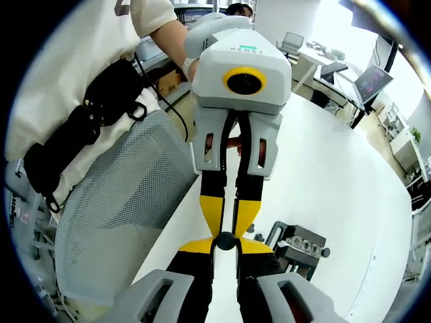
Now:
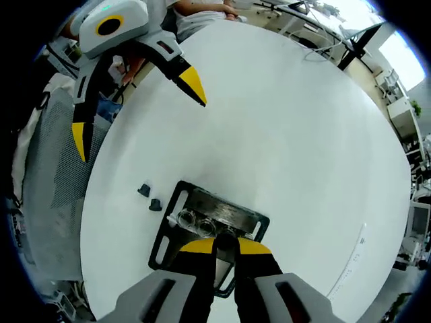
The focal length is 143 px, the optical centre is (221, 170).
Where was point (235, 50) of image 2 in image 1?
[293, 123]
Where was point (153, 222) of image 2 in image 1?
hidden
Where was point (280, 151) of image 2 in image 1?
[327, 201]
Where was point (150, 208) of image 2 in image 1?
[257, 240]
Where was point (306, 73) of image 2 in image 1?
[336, 141]
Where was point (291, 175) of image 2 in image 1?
[333, 215]
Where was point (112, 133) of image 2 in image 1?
hidden
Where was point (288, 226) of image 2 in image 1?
[333, 246]
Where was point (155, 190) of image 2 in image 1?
[258, 228]
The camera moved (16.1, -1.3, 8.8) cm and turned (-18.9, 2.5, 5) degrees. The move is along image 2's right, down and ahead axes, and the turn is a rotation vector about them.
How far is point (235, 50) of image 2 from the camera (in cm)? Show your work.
In image 1: (293, 123)
Lens distortion: too large to triangulate
Estimated depth ≈ 24.1 cm
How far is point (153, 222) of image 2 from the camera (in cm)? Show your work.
In image 1: hidden, so can't triangulate
Estimated depth ≈ 18.6 cm
